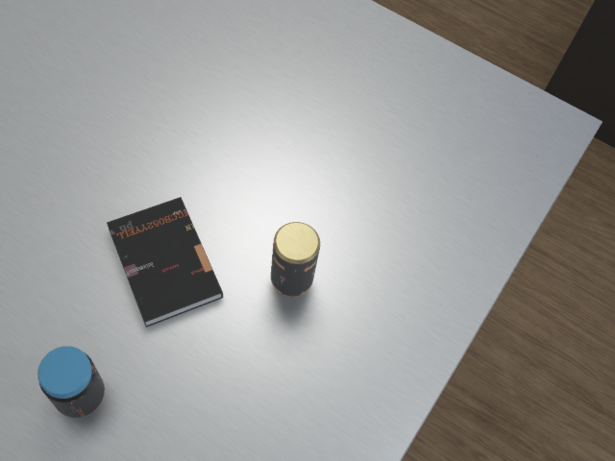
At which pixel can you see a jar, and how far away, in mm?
(71, 381), 948 mm

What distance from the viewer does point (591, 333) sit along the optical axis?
204.9 cm

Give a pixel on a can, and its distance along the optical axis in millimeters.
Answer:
(294, 258), 1035 millimeters

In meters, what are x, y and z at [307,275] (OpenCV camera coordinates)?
(0.001, 0.064, 1.084)

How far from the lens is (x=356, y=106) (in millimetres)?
1321

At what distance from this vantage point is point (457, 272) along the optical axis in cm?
118.2

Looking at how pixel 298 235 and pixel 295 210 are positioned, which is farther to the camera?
pixel 295 210

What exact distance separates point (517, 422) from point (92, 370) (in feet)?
4.193

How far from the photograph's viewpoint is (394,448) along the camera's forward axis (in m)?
1.046

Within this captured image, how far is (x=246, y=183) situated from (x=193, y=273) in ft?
0.619

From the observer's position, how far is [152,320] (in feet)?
3.583

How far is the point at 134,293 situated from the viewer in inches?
43.34

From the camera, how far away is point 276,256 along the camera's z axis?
1053 mm

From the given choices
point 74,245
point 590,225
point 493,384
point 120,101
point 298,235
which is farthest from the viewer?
point 590,225

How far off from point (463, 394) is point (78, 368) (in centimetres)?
122.7

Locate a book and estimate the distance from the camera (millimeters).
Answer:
(164,261), 1129 millimeters

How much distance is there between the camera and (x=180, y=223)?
3.811ft

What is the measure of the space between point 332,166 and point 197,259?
285 millimetres

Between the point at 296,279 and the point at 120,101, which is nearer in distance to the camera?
the point at 296,279

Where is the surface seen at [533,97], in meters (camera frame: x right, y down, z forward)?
(0.404, -0.238, 1.360)
